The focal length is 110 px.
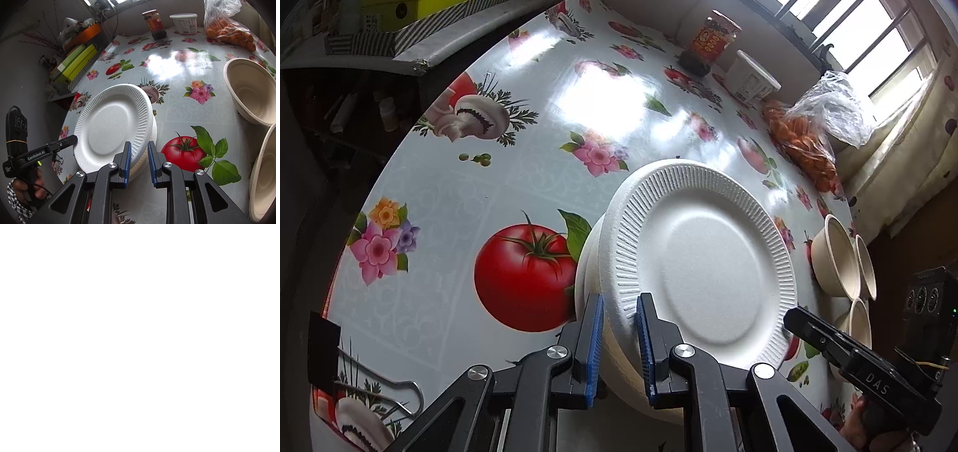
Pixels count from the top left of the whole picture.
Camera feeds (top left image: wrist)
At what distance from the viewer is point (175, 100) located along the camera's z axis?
0.586 ft

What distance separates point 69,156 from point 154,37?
52.8cm

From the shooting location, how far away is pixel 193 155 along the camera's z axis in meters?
0.123

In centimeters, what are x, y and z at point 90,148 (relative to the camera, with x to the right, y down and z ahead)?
(-8.3, 5.4, 16.8)

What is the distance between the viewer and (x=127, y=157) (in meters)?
0.093

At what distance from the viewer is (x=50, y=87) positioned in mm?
724

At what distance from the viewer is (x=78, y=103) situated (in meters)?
0.335

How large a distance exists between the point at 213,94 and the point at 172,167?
0.152m

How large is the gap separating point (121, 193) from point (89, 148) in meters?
0.094

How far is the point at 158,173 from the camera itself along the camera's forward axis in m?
0.072

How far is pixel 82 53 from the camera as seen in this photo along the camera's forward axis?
1.501 ft

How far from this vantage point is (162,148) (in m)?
0.149

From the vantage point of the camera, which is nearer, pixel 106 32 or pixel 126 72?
pixel 126 72

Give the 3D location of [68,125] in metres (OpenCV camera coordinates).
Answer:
(-0.234, 0.030, 0.303)

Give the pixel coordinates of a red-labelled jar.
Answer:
(154, 24)

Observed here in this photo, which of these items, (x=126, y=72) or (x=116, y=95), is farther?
(x=126, y=72)

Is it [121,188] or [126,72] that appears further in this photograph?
[126,72]

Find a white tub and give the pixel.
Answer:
[185, 23]

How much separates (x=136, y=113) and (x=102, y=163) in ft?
0.301
